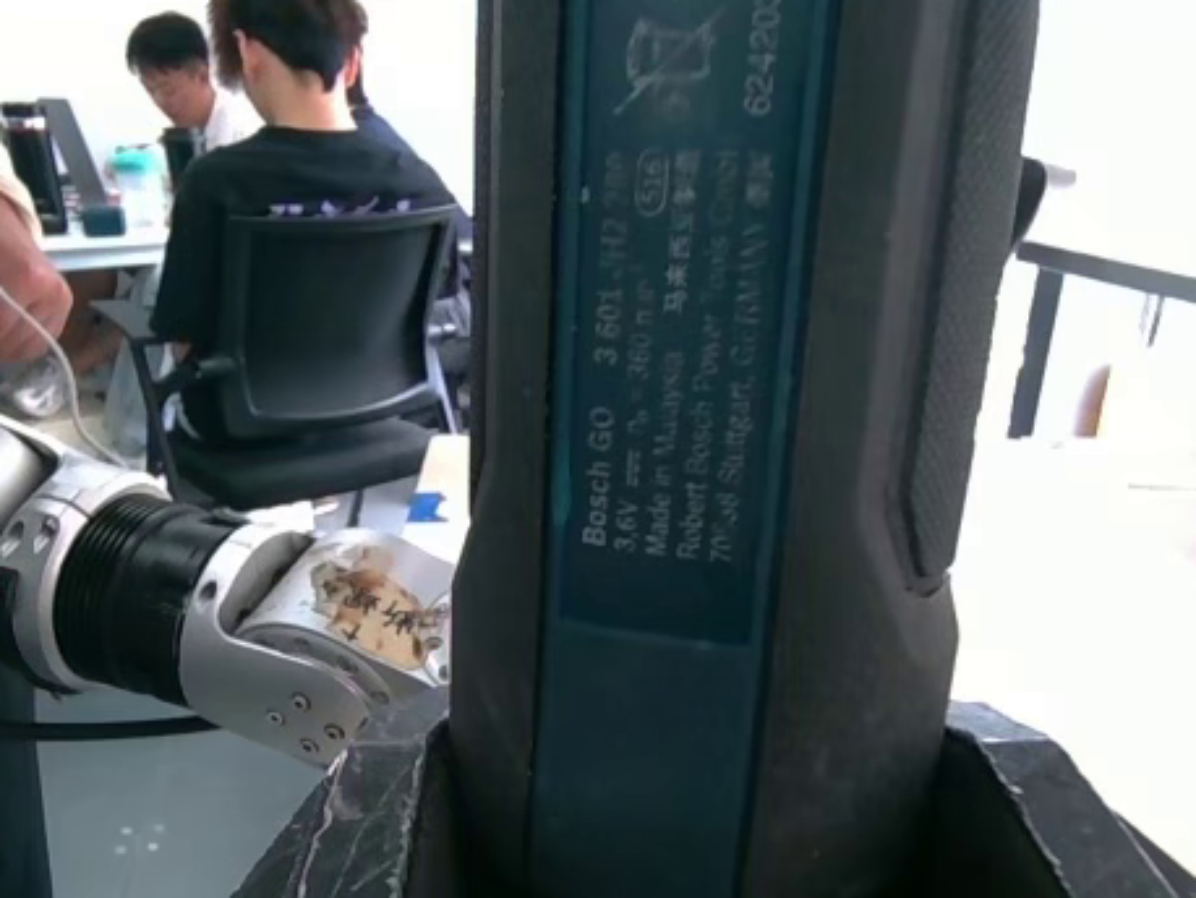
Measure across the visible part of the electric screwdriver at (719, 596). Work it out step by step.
True size ≈ 3.3 cm
Edges: (458, 585), (951, 606)
Apparent size = √((951 − 458)² + (606 − 585)²) = 493 px
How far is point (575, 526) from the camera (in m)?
0.07
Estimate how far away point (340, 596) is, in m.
0.25
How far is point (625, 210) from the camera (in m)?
0.06
